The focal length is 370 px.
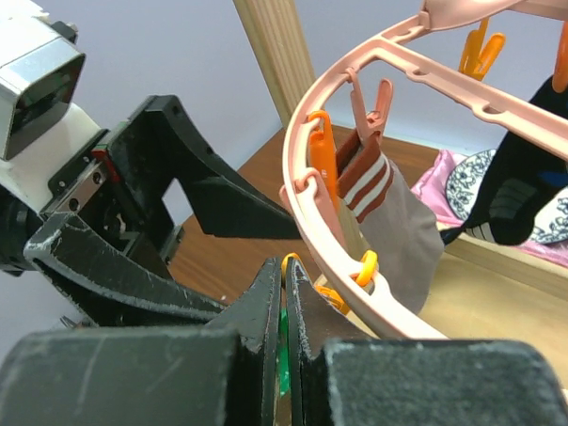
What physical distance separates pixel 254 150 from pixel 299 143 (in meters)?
0.752

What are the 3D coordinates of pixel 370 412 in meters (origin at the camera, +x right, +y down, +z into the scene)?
(0.007, 0.016, 0.029)

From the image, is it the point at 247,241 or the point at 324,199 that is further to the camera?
the point at 247,241

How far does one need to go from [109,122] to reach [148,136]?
516 millimetres

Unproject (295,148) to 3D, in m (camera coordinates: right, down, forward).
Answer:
(0.006, -0.033, 0.187)

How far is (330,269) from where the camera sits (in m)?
0.127

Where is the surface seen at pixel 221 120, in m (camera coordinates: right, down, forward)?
(-0.141, -0.208, 0.842)

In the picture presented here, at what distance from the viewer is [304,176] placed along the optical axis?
0.168 meters

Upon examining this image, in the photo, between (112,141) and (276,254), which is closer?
(112,141)

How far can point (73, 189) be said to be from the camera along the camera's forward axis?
0.172m

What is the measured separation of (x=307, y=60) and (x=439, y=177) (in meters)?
0.411

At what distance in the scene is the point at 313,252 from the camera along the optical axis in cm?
13.9

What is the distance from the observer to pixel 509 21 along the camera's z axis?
55.0 centimetres

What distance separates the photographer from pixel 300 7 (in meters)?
0.770

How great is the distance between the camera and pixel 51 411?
2.9 cm

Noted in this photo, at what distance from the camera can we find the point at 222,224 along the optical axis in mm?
256

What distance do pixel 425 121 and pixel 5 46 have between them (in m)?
0.754

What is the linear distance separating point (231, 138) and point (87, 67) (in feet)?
1.122

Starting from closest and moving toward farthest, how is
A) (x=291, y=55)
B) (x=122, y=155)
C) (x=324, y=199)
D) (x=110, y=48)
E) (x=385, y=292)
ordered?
1. (x=385, y=292)
2. (x=324, y=199)
3. (x=122, y=155)
4. (x=291, y=55)
5. (x=110, y=48)

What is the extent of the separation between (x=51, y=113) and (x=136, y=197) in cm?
5.9

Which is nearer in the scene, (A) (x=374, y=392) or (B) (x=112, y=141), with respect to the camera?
(A) (x=374, y=392)

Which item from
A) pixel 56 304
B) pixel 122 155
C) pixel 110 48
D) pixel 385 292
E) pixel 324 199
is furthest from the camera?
pixel 56 304

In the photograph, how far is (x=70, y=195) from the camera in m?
0.169
